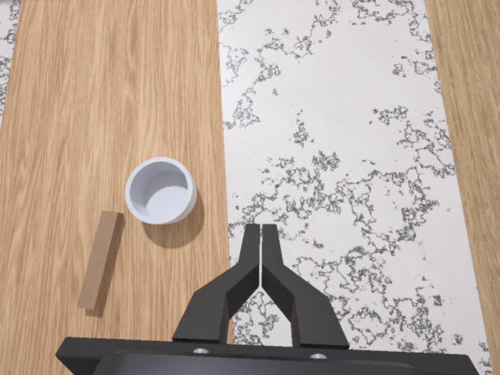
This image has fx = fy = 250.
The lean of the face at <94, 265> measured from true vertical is 90 degrees.
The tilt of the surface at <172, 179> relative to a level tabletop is 0 degrees.
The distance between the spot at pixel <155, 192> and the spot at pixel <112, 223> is 5cm.
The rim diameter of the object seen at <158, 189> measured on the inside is 6cm.
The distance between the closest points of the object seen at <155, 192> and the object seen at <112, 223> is 2cm.
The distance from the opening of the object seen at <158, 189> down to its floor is 2cm.
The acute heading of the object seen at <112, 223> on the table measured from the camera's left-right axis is 82 degrees.
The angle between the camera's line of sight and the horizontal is 77 degrees.
